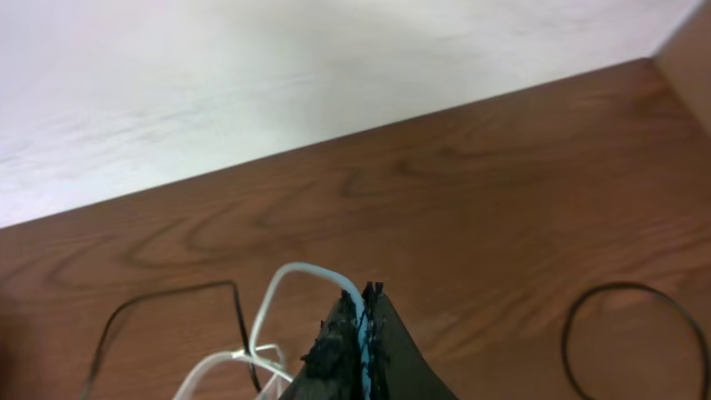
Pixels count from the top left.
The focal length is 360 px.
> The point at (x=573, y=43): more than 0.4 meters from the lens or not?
Yep.
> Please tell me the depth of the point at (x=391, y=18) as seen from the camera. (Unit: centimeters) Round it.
40 centimeters.
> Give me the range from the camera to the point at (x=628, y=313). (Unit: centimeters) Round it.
46 centimeters.
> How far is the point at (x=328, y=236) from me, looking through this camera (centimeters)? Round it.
52 centimeters.
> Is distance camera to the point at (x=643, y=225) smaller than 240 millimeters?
Nope.
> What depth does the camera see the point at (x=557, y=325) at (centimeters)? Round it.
46 centimeters.
